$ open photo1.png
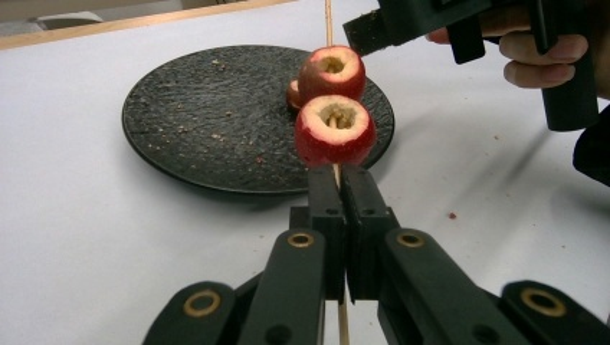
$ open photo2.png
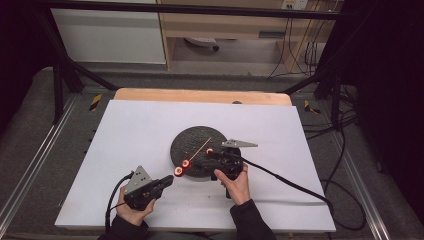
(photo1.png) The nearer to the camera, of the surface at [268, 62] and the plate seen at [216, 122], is the plate seen at [216, 122].
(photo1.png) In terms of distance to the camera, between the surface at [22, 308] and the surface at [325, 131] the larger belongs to the surface at [22, 308].
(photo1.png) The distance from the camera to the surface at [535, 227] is 21.0 cm.
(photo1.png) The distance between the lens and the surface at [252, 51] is 31.7 cm.
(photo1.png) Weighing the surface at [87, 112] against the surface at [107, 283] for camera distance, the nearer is the surface at [107, 283].
